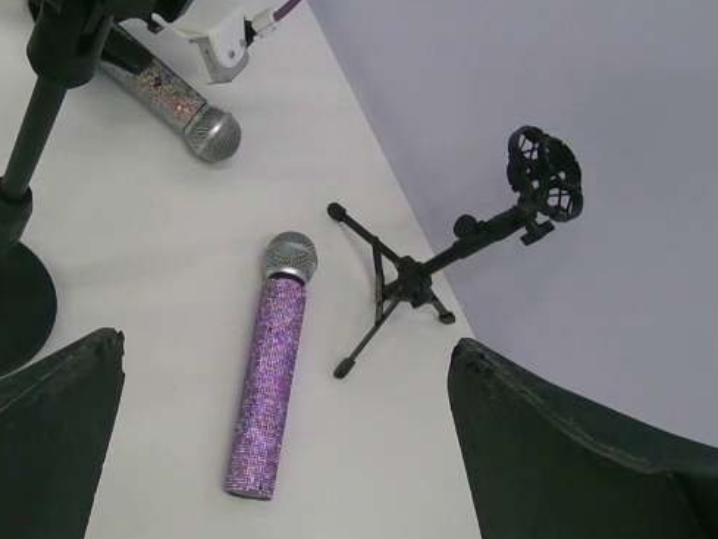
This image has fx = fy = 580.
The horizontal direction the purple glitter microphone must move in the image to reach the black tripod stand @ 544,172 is right.
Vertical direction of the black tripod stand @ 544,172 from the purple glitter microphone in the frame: up
